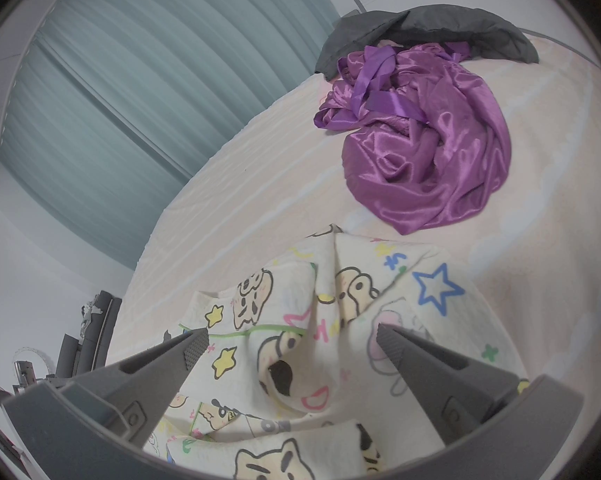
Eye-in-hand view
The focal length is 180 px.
1. I'm trying to tell which is farther from the camera, the spot at pixel 130,325 or the spot at pixel 157,158.
The spot at pixel 157,158
2. I'm trying to tell which is farther from the camera, the spot at pixel 388,140 or the spot at pixel 314,147.
The spot at pixel 314,147
3. I'm trying to tell which is farther from the camera, the spot at pixel 128,173 or the spot at pixel 413,300.
The spot at pixel 128,173
4. depth of the spot at pixel 190,355
Use inches.
Approx. 2.7in
5. Say how far the spot at pixel 128,173 is from the spot at pixel 388,140. Use inches.
Approx. 73.2in
